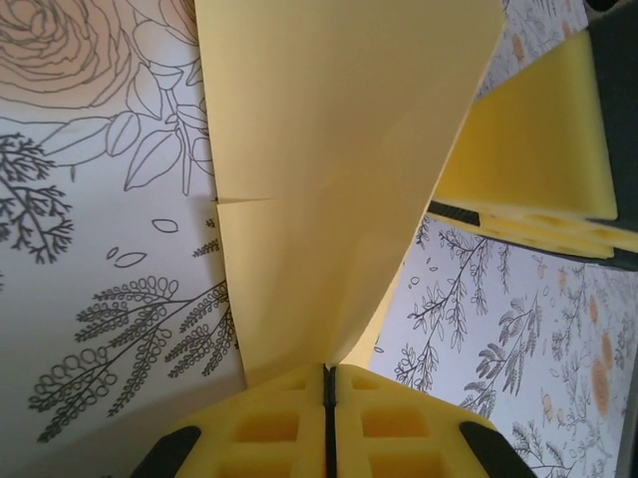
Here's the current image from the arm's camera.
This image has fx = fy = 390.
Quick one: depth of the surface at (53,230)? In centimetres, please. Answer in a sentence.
The range from the camera to the surface at (53,230) is 6.9 centimetres.
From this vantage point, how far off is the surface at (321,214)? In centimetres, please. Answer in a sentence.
The z-distance from the camera to the surface at (321,214) is 9.9 centimetres.
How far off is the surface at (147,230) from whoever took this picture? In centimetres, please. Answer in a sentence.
The surface at (147,230) appears at a camera distance of 8.0 centimetres.
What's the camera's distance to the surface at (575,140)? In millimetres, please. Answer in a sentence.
The depth of the surface at (575,140) is 70 millimetres.
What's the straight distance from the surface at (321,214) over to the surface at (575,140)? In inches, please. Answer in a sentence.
In the real scene, the surface at (321,214) and the surface at (575,140) are separated by 2.2 inches, point to point.
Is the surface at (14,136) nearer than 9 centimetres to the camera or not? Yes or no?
yes
